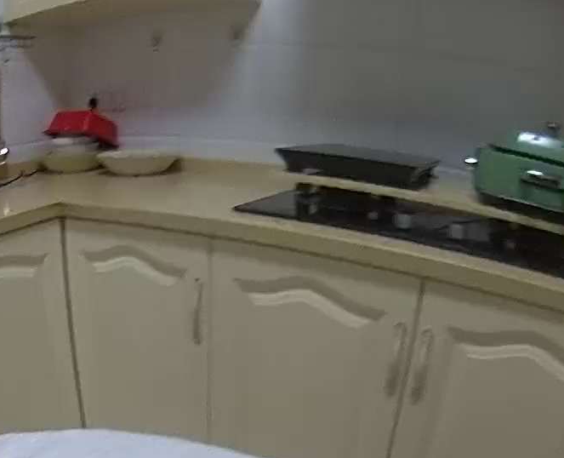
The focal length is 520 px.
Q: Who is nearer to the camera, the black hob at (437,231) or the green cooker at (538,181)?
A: The green cooker is closer to the camera.
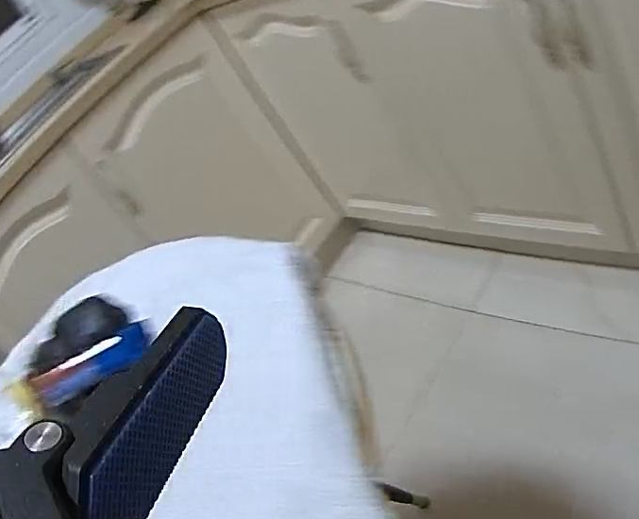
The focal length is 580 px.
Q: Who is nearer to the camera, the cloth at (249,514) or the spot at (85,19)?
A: The cloth at (249,514) is closer to the camera.
